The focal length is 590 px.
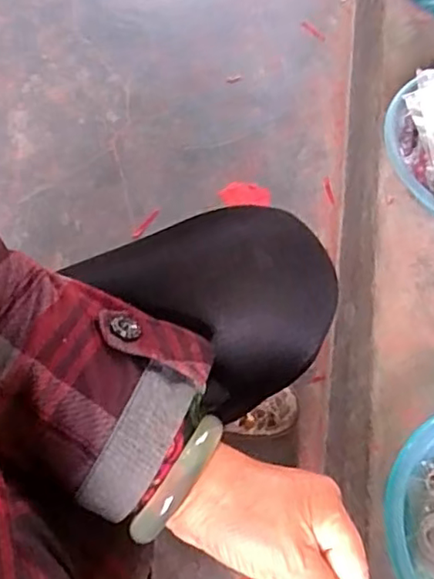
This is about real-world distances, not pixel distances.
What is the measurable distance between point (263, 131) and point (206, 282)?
68.7cm

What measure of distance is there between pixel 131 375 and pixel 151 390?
0.043ft

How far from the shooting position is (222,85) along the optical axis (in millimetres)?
1015

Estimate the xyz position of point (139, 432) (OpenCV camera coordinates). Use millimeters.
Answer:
(-39, 71, 301)

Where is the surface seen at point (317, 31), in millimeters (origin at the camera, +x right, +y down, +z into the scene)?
(184, -473, 1072)

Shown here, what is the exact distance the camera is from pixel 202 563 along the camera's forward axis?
740 millimetres

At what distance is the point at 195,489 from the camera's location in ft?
0.999

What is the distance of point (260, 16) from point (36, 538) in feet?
3.376

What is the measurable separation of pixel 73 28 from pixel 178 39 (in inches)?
7.36

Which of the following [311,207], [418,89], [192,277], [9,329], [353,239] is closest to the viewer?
[9,329]

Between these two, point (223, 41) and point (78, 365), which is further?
point (223, 41)

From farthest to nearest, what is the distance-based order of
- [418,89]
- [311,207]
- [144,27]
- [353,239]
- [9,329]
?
1. [144,27]
2. [311,207]
3. [353,239]
4. [418,89]
5. [9,329]

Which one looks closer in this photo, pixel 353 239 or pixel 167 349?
pixel 167 349

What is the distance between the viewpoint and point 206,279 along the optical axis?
0.366m

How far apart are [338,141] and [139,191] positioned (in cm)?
34.8

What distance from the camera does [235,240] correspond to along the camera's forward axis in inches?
14.77

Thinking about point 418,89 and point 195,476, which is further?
point 418,89

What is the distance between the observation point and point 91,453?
29.8 centimetres

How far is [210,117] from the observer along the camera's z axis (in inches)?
38.94

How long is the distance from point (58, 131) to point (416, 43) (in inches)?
22.07

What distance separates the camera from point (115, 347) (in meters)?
0.323

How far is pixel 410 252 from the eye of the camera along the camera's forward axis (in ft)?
2.331

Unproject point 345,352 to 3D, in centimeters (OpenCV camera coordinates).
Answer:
(16.1, 7.9, 76.5)
